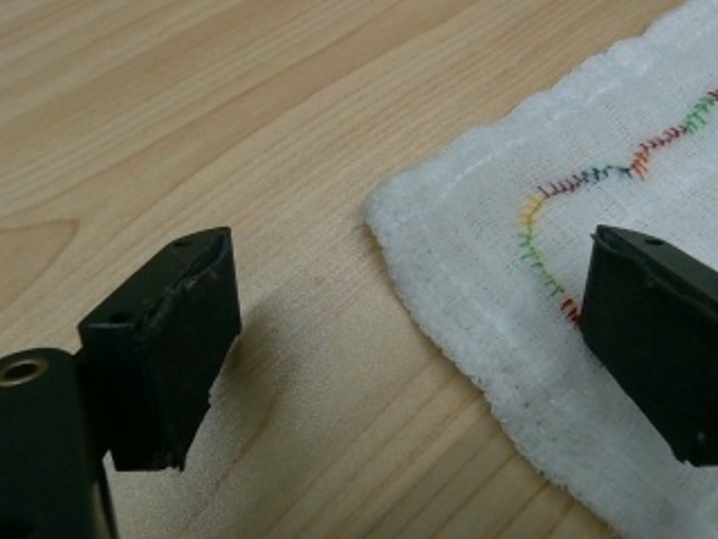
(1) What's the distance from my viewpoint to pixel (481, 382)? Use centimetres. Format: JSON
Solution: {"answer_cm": 9.8}
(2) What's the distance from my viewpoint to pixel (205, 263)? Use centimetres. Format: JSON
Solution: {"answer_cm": 8.3}
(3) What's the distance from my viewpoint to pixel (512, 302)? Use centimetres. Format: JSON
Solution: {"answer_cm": 9.5}
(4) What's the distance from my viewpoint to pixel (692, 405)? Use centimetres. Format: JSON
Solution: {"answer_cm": 6.8}
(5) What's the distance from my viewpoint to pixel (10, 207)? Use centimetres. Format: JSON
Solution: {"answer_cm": 12.2}
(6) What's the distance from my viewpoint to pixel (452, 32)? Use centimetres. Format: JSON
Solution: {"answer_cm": 14.5}
